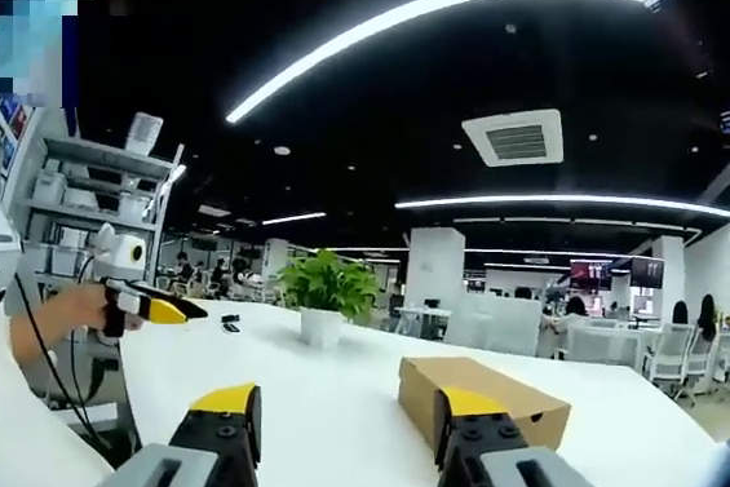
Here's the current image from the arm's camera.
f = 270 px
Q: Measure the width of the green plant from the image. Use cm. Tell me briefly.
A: That'd be about 18.6 centimetres.
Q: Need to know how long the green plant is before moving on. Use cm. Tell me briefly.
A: 34.5 centimetres end to end.
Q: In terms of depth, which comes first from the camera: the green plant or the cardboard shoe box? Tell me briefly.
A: The nearer one is the cardboard shoe box.
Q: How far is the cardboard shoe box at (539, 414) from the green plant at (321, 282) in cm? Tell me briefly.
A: roughly 72.4 centimetres
